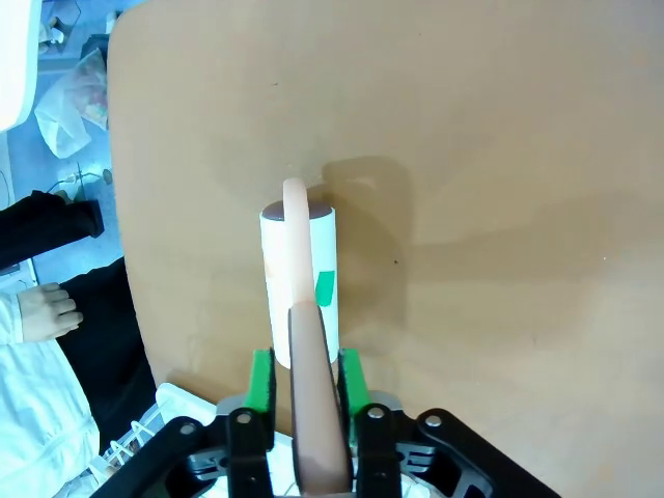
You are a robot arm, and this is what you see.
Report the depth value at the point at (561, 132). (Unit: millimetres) ~158 millimetres
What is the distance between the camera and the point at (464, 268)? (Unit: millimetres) ~211 millimetres
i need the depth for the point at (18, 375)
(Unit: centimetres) ~41.4 centimetres
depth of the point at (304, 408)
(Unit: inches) ~4.1 inches
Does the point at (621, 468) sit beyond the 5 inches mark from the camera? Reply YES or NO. YES
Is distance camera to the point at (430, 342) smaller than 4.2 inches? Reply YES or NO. NO
